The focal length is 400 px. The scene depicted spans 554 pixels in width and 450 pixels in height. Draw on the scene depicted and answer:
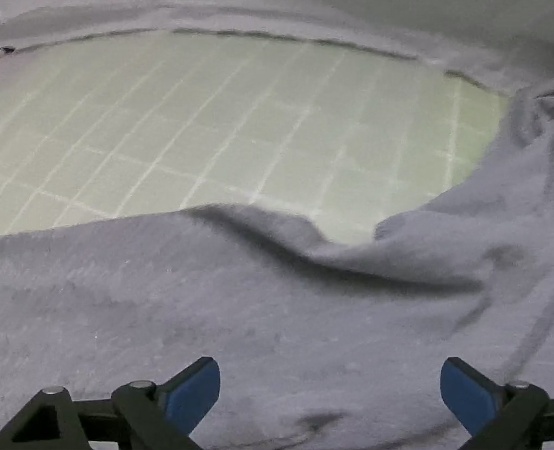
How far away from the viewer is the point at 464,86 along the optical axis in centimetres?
34.3

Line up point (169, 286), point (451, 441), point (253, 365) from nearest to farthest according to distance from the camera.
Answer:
point (451, 441) < point (253, 365) < point (169, 286)

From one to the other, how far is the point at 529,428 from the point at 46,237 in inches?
10.19

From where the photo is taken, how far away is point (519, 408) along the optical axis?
0.07 meters

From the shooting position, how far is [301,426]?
0.15 m

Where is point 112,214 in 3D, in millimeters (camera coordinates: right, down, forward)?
(-102, -8, 237)

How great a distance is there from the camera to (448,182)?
0.854 ft

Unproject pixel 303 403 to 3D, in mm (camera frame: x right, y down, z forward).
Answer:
(10, 74, 156)

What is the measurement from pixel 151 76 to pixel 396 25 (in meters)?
0.23

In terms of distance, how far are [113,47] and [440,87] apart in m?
0.33

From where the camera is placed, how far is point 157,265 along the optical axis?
0.21m

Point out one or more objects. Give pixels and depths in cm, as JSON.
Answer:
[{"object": "green gridded mat", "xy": [201, 130], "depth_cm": 28.4}]

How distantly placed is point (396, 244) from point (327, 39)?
267mm

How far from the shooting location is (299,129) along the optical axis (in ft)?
0.94

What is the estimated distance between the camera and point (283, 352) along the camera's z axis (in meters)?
0.19

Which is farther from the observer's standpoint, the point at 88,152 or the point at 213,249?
the point at 88,152

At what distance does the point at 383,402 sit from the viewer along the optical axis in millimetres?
156

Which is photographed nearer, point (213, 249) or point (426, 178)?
point (213, 249)
